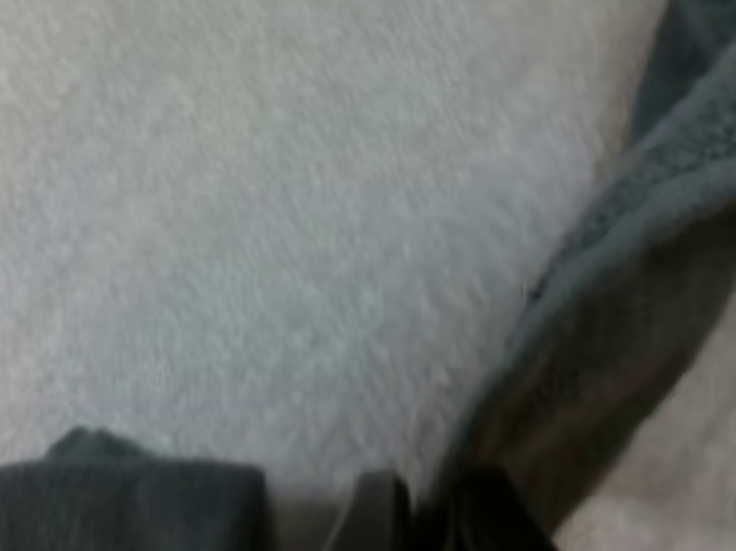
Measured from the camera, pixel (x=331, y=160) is 43.3 cm away.
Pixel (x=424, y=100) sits 42.4 cm from the camera.
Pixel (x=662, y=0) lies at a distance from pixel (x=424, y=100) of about 10.8 cm.
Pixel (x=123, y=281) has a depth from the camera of 45.7 cm.
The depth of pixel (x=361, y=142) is 43.0 cm.
